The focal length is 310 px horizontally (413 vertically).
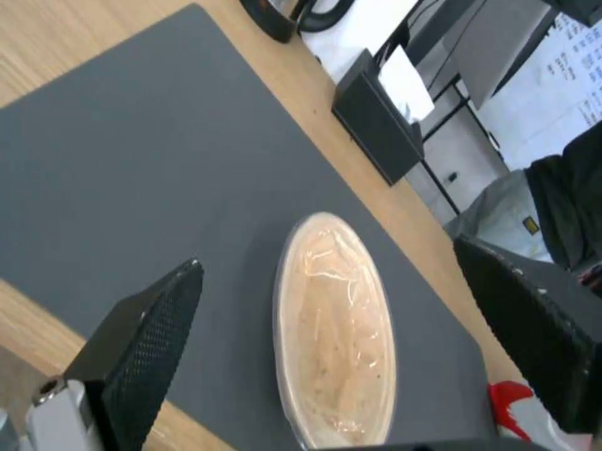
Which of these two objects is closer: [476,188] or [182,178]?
[182,178]

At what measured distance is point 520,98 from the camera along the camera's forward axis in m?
2.295

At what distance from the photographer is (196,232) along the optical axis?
0.954ft

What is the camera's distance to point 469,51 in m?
1.589

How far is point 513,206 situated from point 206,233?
125.0cm

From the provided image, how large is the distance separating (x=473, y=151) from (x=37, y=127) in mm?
3062

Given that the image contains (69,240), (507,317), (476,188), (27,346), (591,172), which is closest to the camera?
(507,317)

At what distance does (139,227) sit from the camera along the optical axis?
0.254m

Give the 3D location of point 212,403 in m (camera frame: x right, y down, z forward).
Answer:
(-0.068, 0.103, 0.237)

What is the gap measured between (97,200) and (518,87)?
283.5 centimetres

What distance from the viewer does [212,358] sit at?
25.1 cm

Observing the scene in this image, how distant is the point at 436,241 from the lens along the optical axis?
778 millimetres

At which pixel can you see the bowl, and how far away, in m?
[335, 329], 0.338 m

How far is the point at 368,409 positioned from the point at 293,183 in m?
0.242

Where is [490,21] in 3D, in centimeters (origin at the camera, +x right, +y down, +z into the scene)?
(92.7, -75.4, 146.2)

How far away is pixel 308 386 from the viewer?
299 millimetres

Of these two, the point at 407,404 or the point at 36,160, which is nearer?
the point at 36,160

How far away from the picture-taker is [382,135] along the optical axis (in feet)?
2.108
